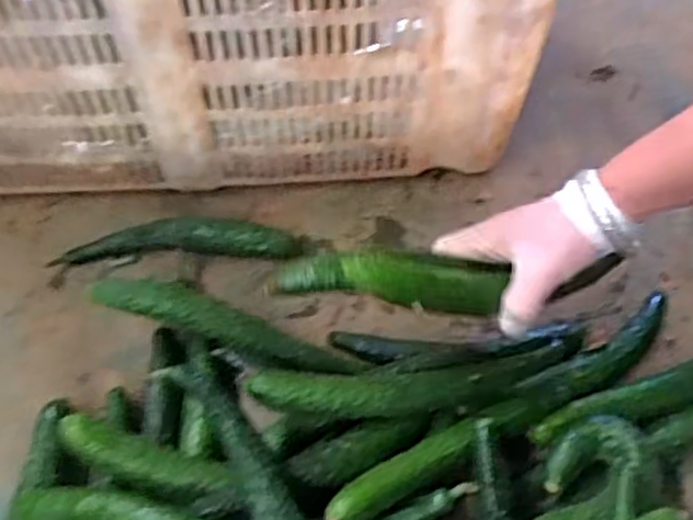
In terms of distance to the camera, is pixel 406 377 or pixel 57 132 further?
pixel 57 132

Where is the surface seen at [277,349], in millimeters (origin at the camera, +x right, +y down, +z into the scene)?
(-54, 71, 572)

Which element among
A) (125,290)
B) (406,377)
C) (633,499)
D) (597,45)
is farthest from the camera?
(597,45)

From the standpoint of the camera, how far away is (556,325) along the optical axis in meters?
0.588

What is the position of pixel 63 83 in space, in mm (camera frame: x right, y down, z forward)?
(-217, -135, 555)

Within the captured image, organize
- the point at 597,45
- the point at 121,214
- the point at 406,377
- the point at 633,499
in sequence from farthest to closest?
the point at 597,45 → the point at 121,214 → the point at 406,377 → the point at 633,499

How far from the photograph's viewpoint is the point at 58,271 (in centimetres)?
64.6

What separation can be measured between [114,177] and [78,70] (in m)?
0.135

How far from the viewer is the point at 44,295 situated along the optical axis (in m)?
0.640

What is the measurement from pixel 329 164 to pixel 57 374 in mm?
295

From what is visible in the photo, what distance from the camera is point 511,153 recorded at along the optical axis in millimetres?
729

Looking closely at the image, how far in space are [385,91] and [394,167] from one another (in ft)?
0.329

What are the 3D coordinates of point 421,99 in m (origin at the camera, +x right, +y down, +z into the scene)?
(0.063, -0.134, 0.605)

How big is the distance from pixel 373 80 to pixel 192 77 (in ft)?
0.469

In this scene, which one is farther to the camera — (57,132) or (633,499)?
(57,132)

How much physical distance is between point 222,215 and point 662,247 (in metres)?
0.402

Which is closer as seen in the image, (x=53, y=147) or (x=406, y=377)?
(x=406, y=377)

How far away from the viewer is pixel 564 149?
2.413 feet

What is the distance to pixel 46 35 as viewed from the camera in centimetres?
51.7

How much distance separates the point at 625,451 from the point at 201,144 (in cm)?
40.8

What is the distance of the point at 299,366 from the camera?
0.571 meters

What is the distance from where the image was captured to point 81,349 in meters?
0.604

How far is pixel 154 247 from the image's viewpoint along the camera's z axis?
2.126 ft
